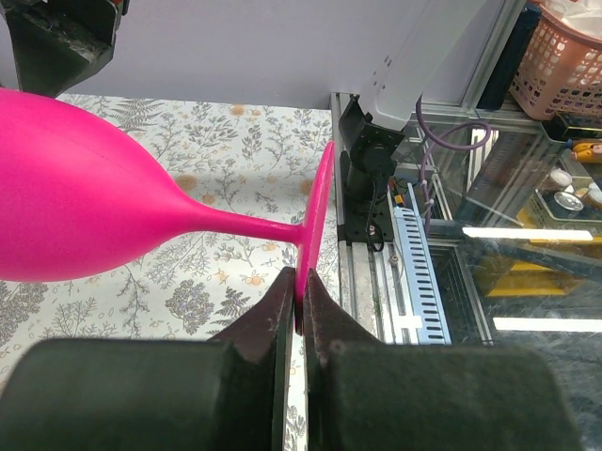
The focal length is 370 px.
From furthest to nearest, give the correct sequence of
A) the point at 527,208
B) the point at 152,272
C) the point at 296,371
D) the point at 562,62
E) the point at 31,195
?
the point at 562,62
the point at 527,208
the point at 152,272
the point at 296,371
the point at 31,195

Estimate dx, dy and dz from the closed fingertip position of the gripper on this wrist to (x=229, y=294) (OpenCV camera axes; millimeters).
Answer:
(-89, 62, 309)

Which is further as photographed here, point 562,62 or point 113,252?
point 562,62

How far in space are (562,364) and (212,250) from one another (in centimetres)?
45.6

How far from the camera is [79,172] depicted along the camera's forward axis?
12.8 centimetres

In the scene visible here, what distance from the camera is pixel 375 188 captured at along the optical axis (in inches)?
20.34

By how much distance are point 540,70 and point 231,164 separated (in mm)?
634

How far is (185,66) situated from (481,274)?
0.676 m

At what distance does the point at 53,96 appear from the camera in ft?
0.821

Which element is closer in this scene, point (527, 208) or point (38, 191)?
point (38, 191)

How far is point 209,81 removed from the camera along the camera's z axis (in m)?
0.769

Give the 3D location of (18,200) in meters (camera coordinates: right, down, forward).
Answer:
(-0.096, -0.010, 0.122)

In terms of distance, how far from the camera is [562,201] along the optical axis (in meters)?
0.610

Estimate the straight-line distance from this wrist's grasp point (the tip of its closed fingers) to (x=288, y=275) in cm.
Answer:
1.7

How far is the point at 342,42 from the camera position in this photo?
28.12 inches

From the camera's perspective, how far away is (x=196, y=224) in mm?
145

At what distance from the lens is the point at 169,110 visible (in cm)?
71.7

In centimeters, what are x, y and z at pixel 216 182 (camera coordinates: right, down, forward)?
(-13.9, -7.7, 59.0)

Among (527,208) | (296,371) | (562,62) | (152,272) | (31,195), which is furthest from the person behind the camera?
(562,62)

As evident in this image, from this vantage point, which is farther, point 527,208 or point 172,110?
point 172,110

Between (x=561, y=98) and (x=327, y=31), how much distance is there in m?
0.481

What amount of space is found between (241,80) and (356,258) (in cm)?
48.5

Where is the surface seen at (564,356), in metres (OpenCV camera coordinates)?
(0.312, 0.151, 0.430)

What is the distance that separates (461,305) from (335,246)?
18.2 cm

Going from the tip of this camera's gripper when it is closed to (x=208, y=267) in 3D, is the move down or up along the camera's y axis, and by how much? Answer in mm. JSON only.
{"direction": "down", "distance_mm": 30}

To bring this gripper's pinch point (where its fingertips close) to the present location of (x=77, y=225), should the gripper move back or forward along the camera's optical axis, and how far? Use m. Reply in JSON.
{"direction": "back", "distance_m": 0.018}

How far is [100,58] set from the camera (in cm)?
26.4
